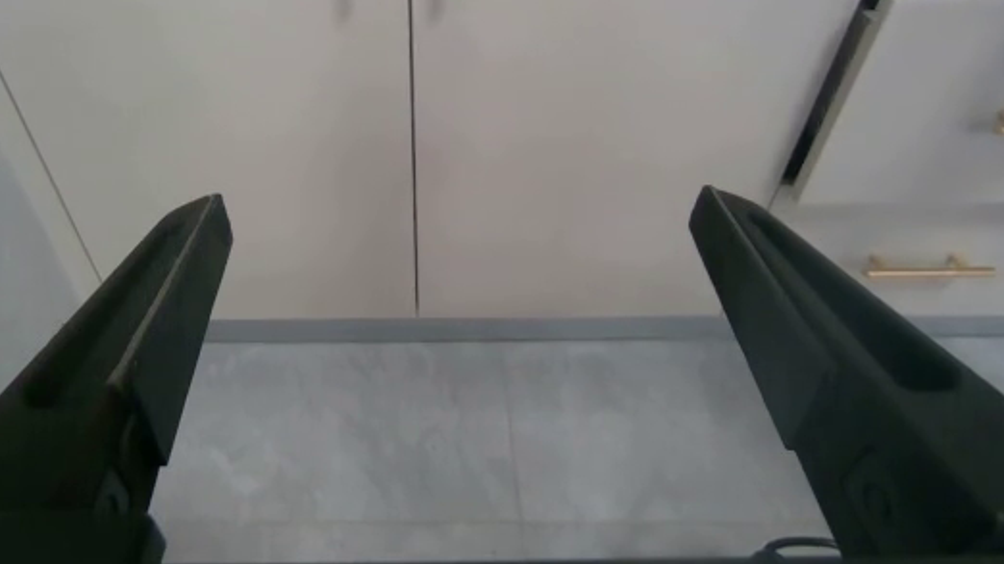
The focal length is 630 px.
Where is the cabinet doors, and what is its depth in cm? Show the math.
Position in the image: (576, 79)
Opposite edges: (416, 101), (810, 101)
Size in the image = 810 - 416 = 394 px
True size ≈ 40.1 cm
Depth = focal length * true size / size in the image = 630 * 40.1 / 394 = 64.1 cm
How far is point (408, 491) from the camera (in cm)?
80.8
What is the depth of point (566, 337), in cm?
96.3
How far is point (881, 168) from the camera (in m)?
0.69
